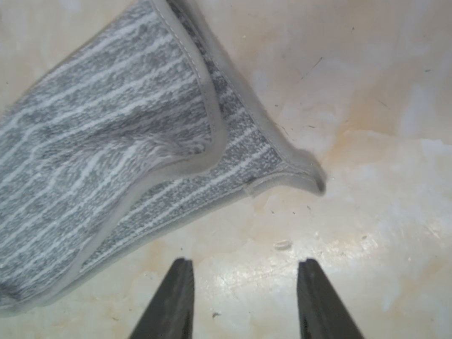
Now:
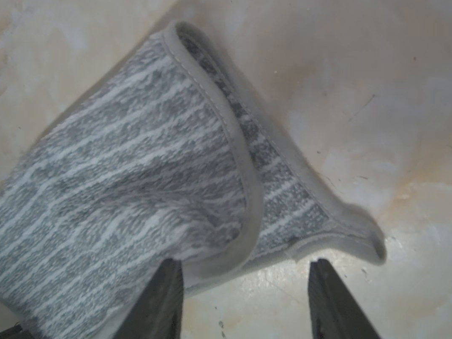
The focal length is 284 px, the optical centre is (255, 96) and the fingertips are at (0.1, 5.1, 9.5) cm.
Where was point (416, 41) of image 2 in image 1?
[355, 15]
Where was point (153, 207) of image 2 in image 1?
[132, 141]
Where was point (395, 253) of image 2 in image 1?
[333, 189]
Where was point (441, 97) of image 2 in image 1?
[372, 61]
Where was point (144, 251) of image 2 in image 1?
[120, 185]
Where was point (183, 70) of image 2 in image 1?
[166, 26]
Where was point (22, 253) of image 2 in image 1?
[0, 200]
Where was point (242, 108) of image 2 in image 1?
[215, 66]
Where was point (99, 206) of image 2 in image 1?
[81, 148]
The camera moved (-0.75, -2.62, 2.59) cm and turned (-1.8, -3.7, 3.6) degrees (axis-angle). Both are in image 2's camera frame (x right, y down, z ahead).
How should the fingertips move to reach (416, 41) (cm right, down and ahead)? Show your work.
In image 1: (355, 15)
Lens distortion: small
Corrected for the turn = (355, 15) rotated by (1.8, 3.7, -3.6) degrees = (371, -4)
Parallax in x = 371 - 416 = -45 px
Pixels from centre = 371 - 255 = 116 px
Depth = (focal length × move right - pixels from centre × move ahead) / parallax = (284 × (-0.75) - 116 × 2.59) / (-45) = (-213 - 300.44) / (-45) = -513.44 / (-45) = 11.4 cm
Right of the camera = (x - centre x) × depth / focal length = (416 - 255) × 11.4 / 284 = 6.5 cm
Down from the camera = (y - centre y) × depth / focal length = (41 - 96) × 11.4 / 284 = -2.2 cm
Offset = (right, down, depth) - fingertips = (6.5, -2.2, 11.4) - (0.1, 5.1, 9.5) = (6.4, -7.3, 1.9) cm
Between the fingers? no
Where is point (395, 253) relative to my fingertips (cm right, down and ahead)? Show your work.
In image 1: (333, 189)
Lens distortion: small
Corrected for the turn = (333, 189) rotated by (1.8, 3.7, -3.6) degrees = (358, 175)
Parallax in y = 175 - 253 = -78 px
Pixels from centre = 175 - 96 = 79 px
Depth = (focal length × move down - pixels from centre × move ahead) / parallax = (284 × (-2.62) - 79 × 2.59) / (-78) = (-744.08 - 204.61) / (-78) = -948.69 / (-78) = 12.2 cm
Right of the camera ≈ 6.0 cm
Down from the camera ≈ 6.3 cm
Offset = (right, down, depth) - fingertips = (6.0, 6.3, 12.2) - (0.1, 5.1, 9.5) = (5.9, 1.2, 2.7) cm
Between the fingers? no
